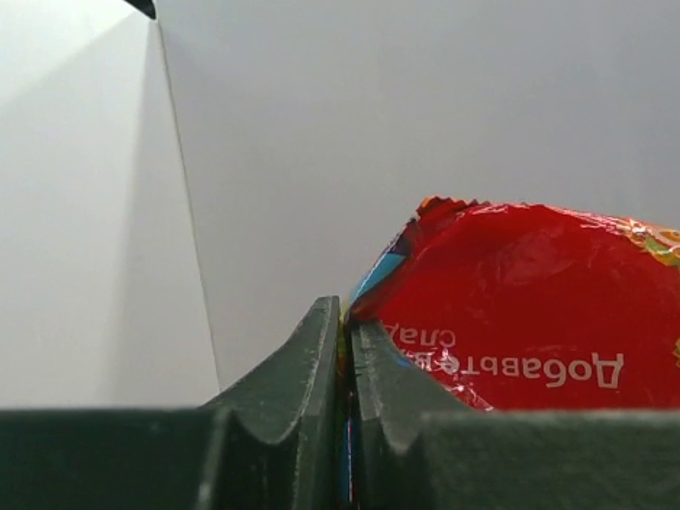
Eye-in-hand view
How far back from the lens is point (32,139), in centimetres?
36.9 centimetres
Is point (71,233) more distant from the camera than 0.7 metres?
No
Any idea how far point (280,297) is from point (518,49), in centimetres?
29.4 centimetres
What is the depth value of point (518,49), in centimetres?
46.5 centimetres
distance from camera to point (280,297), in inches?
20.2 inches
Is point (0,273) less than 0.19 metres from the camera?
No
